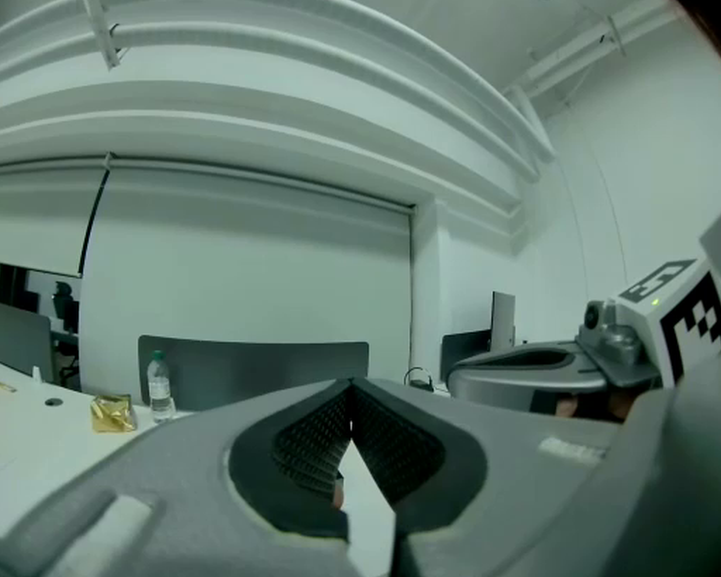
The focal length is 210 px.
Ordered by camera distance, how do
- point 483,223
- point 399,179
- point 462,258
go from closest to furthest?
point 399,179
point 462,258
point 483,223

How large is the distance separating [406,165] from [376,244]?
50.6cm

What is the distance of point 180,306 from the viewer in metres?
0.760

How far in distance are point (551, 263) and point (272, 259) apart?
78.95 inches

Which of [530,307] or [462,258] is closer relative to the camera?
[462,258]

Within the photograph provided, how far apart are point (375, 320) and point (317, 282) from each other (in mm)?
381

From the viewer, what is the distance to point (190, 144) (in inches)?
26.53

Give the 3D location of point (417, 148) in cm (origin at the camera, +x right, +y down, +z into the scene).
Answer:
(33.5, -80.6, 106.0)

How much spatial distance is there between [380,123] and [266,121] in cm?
57.2

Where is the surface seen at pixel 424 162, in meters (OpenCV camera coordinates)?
(0.405, -0.783, 1.168)

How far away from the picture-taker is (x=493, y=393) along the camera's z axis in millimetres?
122

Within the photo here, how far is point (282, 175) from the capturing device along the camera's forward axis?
0.974 metres

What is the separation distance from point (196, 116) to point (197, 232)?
55.9 cm

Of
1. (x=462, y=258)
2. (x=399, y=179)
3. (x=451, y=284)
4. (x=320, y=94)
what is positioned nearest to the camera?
(x=320, y=94)

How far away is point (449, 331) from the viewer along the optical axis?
111.4 cm

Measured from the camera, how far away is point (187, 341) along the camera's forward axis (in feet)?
1.826

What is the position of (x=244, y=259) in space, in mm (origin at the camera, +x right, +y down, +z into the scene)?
(-536, -129, 897)

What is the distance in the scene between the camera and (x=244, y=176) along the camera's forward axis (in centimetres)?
89.2

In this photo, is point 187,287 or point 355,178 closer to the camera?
point 187,287

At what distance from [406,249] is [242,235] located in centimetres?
93.2

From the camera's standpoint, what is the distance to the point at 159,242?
72.5cm

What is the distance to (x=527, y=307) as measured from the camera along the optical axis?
1522mm

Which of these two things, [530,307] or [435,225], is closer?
[435,225]
